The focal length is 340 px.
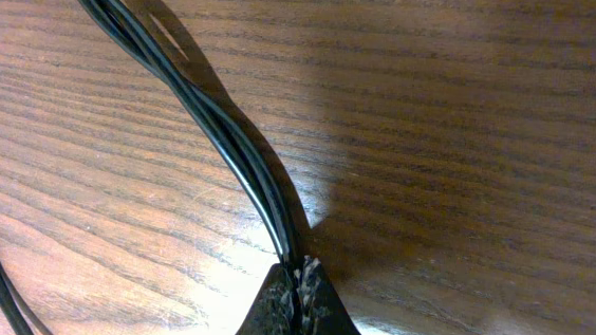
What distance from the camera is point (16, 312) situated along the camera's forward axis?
13.9 cm

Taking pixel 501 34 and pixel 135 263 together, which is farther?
pixel 135 263

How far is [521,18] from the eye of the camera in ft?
0.230

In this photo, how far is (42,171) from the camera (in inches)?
4.77

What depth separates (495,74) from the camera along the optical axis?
7.3cm

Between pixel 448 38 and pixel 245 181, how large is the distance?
0.058 m

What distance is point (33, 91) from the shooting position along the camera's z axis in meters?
0.116

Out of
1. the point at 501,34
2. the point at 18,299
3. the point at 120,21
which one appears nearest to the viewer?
the point at 501,34

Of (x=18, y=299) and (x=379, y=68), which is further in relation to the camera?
(x=18, y=299)

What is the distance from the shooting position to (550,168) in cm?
7.2

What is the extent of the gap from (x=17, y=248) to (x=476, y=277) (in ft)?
0.531

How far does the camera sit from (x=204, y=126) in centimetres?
9.2

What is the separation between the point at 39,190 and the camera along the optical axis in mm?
123

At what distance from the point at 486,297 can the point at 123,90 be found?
11.4 cm

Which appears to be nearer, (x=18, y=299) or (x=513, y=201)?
(x=513, y=201)

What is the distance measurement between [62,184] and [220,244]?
0.212ft

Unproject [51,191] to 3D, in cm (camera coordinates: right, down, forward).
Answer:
(-8.9, 0.9, 12.1)

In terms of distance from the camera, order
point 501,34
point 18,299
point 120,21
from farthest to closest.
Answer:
1. point 18,299
2. point 120,21
3. point 501,34

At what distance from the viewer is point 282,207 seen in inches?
3.53

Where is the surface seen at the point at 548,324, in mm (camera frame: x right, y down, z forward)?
(57, 36, 77)

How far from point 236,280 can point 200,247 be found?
0.015 metres

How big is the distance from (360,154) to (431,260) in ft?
0.101

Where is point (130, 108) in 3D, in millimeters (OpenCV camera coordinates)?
(-51, -18, 104)
